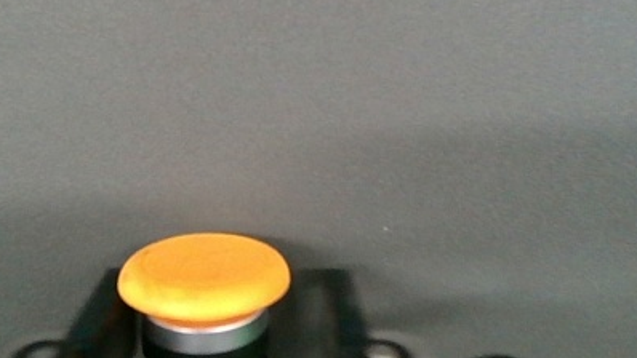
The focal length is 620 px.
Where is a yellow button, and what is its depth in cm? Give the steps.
Location: (196, 280)
Endpoints: (119, 280), (288, 280)
Span in the image = 288 - 119 = 169 px
Actual span ≈ 3.8 cm
Depth = focal length · actual span / span in the image = 620 · 3.8 / 169 = 13.9 cm
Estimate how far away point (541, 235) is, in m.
0.160
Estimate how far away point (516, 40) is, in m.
0.154
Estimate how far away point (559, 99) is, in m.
0.156
